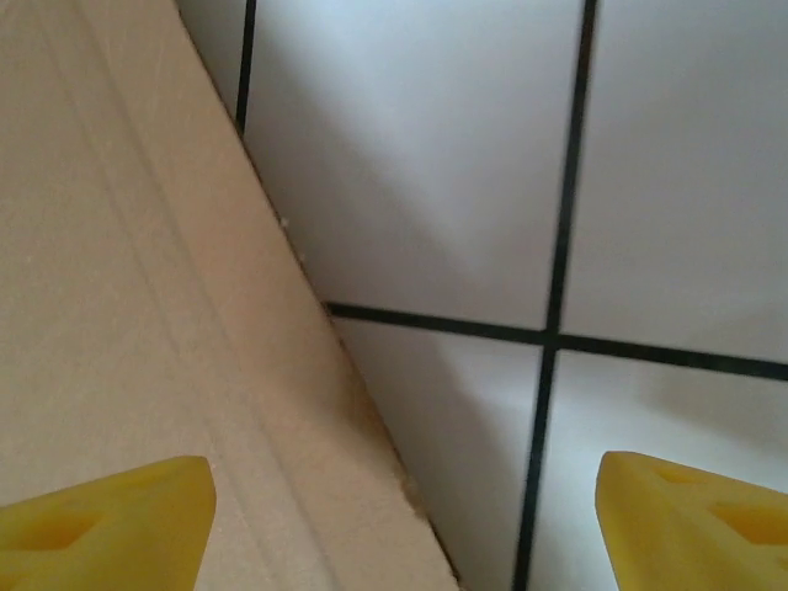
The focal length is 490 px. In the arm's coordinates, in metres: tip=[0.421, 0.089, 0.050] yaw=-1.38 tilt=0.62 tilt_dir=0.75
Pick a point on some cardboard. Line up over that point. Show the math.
Cardboard: at (165, 329)
Spot straight below the gripper: (454, 437)
Error right in the picture: about -0.095 m
Error up in the picture: about 0.030 m
Picture right, in the arm's axes = (cos(yaw), sin(yaw)) = (cos(-1.38), sin(-1.38)) = (0.190, -0.982)
Picture up, in the arm's axes = (-sin(yaw), cos(yaw)) = (0.982, 0.190)
Move = error right * picture right + error up * picture up = -0.095 * (0.190, -0.982) + 0.030 * (0.982, 0.190) = (0.011, 0.099) m
Goal = tip + move = (0.421, 0.089) + (0.011, 0.099) = (0.432, 0.188) m
Distance to move = sqrt(0.011^2 + 0.099^2) = 0.100 m
Lined up before the move (within 0.02 m)? 0.100 >= 0.02, so no
